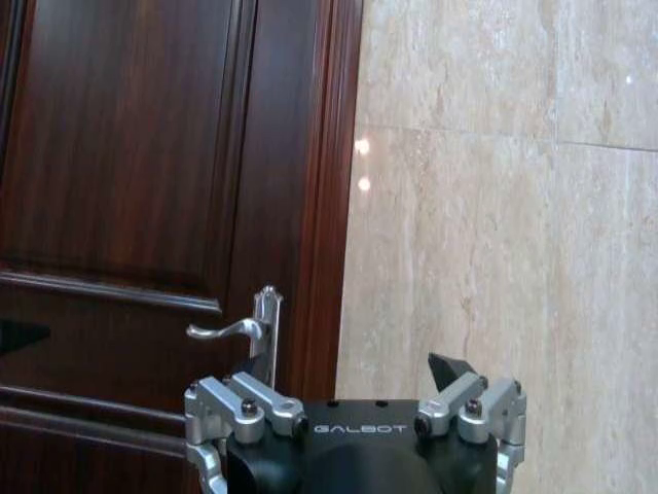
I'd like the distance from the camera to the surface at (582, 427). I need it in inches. 14.9 inches
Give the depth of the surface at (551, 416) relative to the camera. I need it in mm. 382 millimetres
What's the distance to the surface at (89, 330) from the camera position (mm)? 540 millimetres
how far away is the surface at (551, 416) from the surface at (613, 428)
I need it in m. 0.066 metres
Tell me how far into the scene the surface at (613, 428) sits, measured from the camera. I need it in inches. 14.8 inches
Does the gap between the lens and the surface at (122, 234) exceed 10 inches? yes
